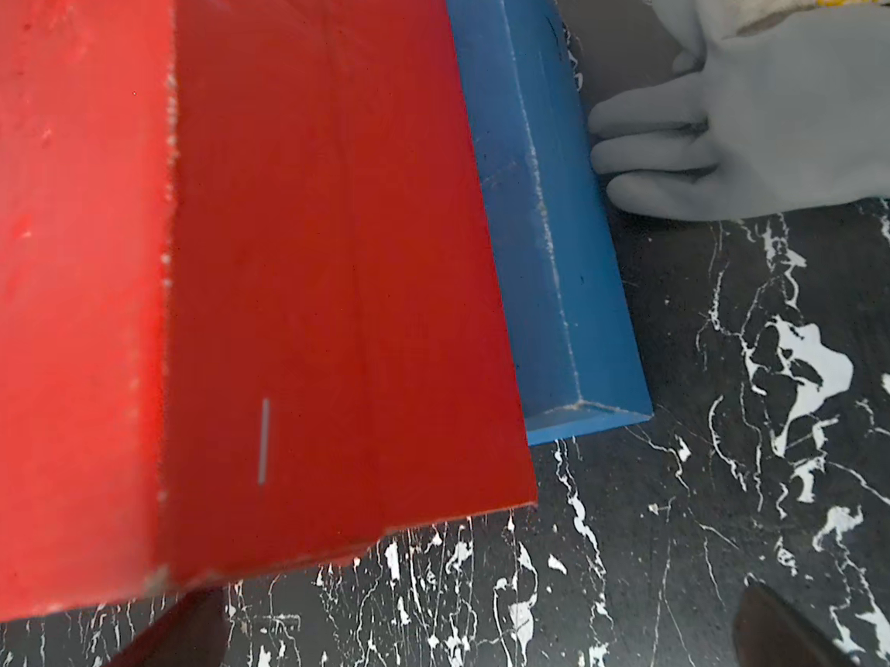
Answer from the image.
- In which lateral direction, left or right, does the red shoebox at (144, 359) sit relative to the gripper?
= left
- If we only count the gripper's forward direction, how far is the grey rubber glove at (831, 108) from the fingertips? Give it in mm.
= 179
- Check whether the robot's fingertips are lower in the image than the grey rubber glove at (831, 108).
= yes
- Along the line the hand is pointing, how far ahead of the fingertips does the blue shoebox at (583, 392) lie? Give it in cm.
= 7.8
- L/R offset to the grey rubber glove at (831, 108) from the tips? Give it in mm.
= 150 right
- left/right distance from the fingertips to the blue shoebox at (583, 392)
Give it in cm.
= 3.1 right
